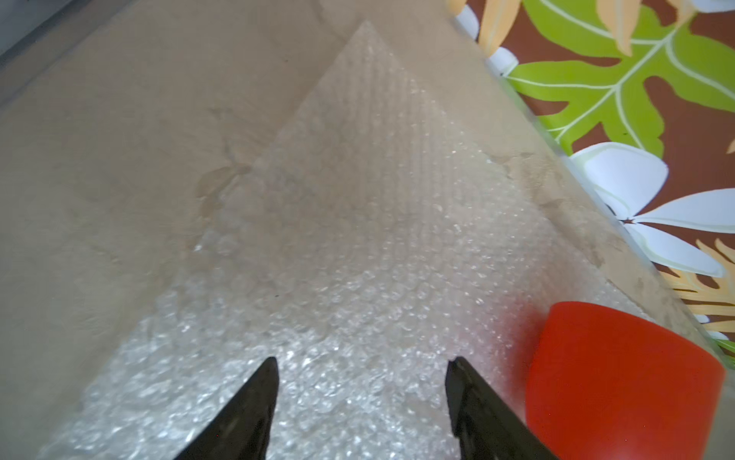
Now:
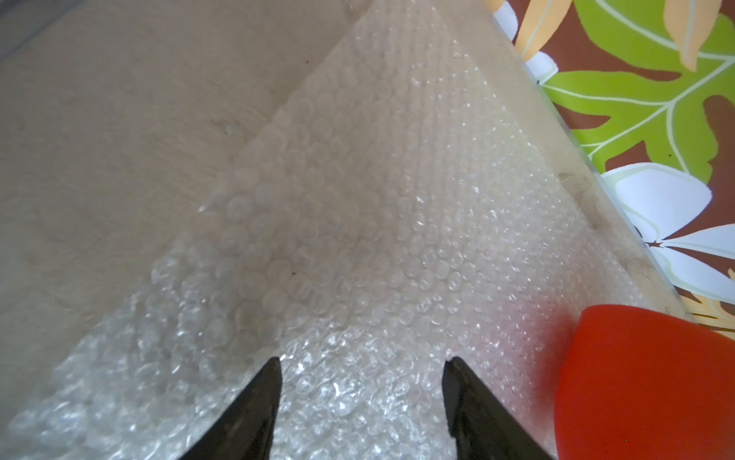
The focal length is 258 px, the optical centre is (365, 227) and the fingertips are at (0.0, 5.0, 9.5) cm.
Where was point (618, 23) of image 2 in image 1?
[561, 18]
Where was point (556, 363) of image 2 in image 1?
[527, 358]
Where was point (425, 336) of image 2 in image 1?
[397, 341]
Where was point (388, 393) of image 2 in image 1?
[365, 391]
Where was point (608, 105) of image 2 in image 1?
[565, 91]
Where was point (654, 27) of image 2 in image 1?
[591, 19]
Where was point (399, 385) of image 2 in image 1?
[374, 383]
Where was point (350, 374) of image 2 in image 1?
[331, 378]
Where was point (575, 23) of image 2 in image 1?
[526, 20]
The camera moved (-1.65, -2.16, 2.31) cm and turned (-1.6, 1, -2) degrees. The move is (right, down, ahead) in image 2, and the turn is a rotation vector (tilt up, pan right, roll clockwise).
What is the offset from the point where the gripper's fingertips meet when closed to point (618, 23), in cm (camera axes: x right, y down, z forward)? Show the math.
Match in image 1: (561, 18)
Lens distortion: small
Corrected for the turn = (561, 18) rotated by (1.6, -1, 2) degrees = (566, 16)
Shift in x = 566 - 618 = -52 px
Pixels from centre = 566 - 365 = 201 px
Depth = (focal length · move right - pixels from centre · move ahead) / shift = (258 · (-1.65) - 201 · 2.31) / (-52) = (-425.7 - 464.31) / (-52) = -890.01 / (-52) = 17.1 cm
Right of the camera ≈ 16.8 cm
Down from the camera ≈ -12.7 cm
Offset = (right, down, depth) - fingertips = (16.8, -12.7, 17.1) - (0.0, 5.0, 9.5) = (16.8, -17.7, 7.6) cm
Is that point where the fingertips would close? no
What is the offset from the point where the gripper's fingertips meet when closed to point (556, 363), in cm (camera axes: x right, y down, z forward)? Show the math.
Match in image 1: (527, 358)
Lens distortion: small
Corrected for the turn = (527, 358) rotated by (1.6, -1, 2) degrees = (514, 353)
Shift in x = 514 - 556 = -42 px
Pixels from centre = 514 - 365 = 149 px
Depth = (focal length · move right - pixels from centre · move ahead) / shift = (258 · (-1.65) - 149 · 2.31) / (-42) = (-425.7 - 344.19) / (-42) = -769.89 / (-42) = 18.3 cm
Right of the camera ≈ 13.6 cm
Down from the camera ≈ 9.1 cm
Offset = (right, down, depth) - fingertips = (13.6, 9.1, 18.3) - (0.0, 5.0, 9.5) = (13.6, 4.1, 8.8) cm
Is that point where the fingertips would close? no
